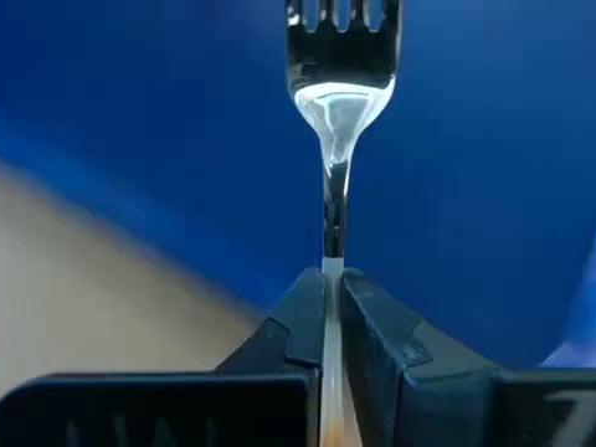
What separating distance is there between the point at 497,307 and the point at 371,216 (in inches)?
3.72

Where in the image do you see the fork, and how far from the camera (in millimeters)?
(339, 86), 102 millimeters

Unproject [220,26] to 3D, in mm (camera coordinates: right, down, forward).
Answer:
(-53, -136, 276)

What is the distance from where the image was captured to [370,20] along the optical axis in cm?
9.9

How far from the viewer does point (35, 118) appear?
25.5 centimetres

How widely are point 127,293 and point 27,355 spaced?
6.3 cm

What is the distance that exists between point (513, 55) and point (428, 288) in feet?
0.597

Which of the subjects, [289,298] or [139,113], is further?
[139,113]

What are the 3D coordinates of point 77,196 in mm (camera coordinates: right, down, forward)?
(-134, -16, 245)

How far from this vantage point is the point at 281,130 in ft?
0.857

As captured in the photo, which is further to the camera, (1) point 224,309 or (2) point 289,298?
(1) point 224,309

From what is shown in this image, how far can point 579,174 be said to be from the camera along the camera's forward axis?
26.5cm

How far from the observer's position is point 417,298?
242mm

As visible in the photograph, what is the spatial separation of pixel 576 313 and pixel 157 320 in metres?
0.254

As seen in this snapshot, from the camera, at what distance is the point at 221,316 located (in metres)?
0.229

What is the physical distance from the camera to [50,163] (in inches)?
9.79

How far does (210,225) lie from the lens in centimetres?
24.5
